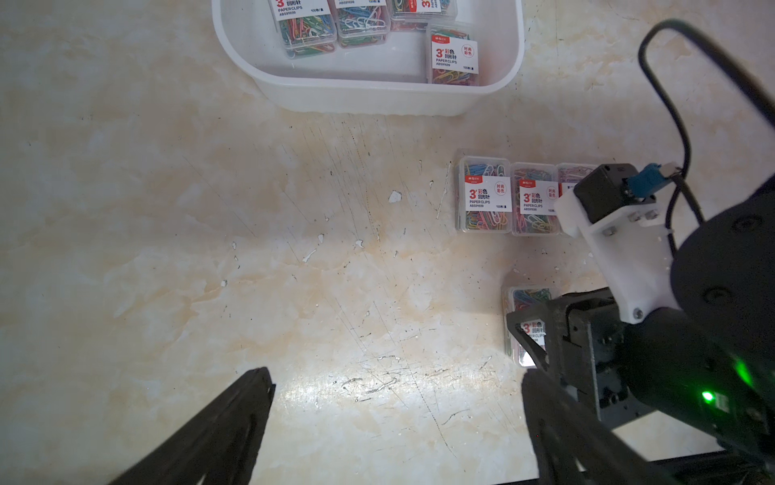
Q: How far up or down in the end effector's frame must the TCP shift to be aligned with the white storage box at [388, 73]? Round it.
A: 10 centimeters up
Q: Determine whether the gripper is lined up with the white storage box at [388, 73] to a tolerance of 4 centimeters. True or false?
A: false
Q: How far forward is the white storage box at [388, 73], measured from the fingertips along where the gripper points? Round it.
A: 25 centimeters
